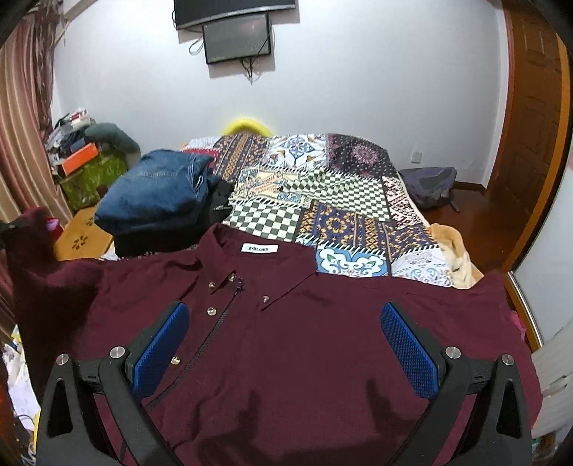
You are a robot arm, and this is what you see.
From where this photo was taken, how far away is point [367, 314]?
26.1 cm.
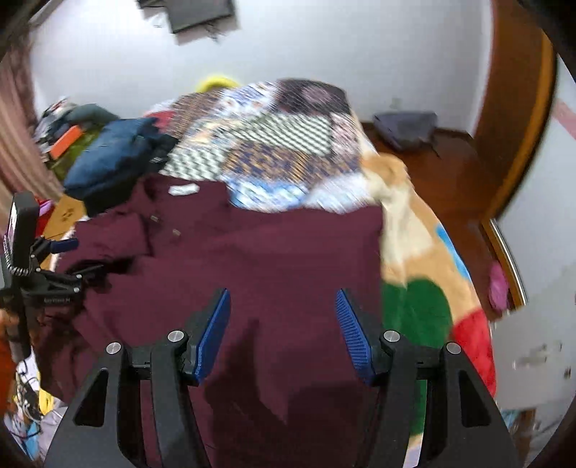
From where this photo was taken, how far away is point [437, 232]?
26.7 cm.
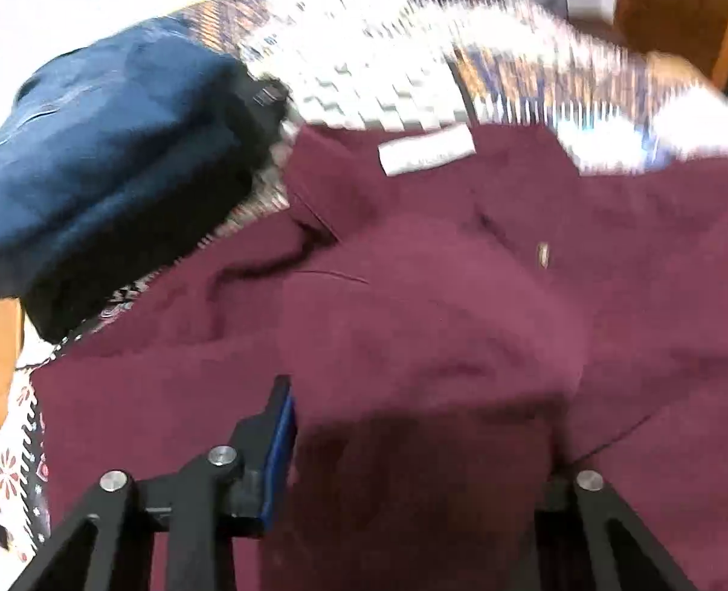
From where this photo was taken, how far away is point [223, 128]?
19.0 cm.
